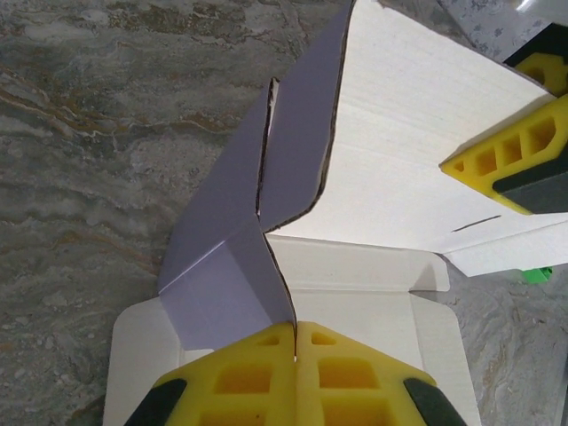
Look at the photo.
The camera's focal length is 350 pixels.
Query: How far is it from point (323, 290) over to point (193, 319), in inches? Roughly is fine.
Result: Roughly 4in in a straight line.
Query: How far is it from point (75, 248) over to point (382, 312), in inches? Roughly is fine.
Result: Roughly 9in in a straight line.
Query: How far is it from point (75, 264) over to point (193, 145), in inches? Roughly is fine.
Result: Roughly 4in in a straight line.
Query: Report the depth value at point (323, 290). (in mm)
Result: It's 255mm away.
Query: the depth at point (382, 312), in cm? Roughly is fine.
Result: 27cm.
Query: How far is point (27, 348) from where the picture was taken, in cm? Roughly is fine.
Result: About 17cm.
